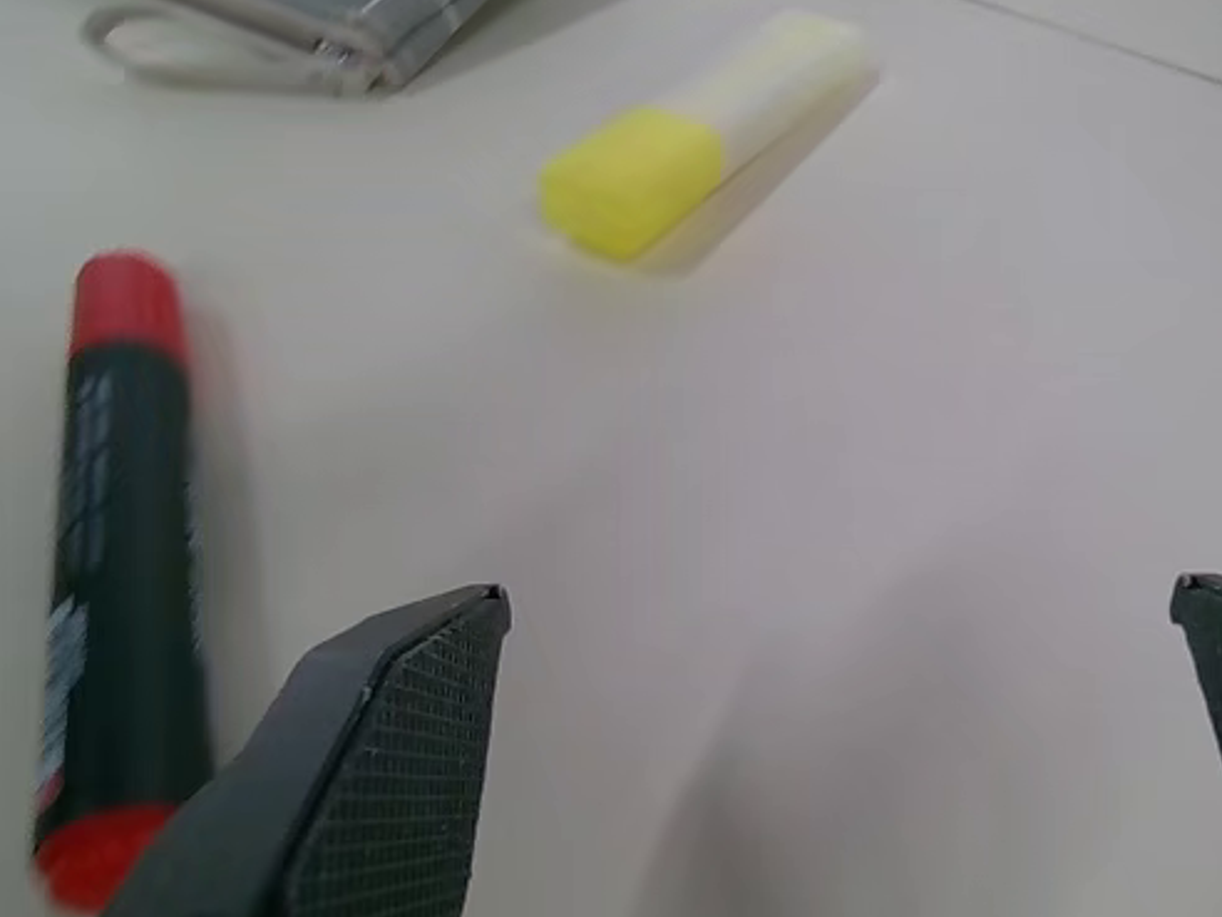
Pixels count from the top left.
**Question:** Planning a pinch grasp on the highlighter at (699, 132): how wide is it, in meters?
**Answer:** 0.022

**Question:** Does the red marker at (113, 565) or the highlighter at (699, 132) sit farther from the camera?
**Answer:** highlighter

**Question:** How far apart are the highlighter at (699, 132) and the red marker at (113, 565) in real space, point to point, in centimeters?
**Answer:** 14.2

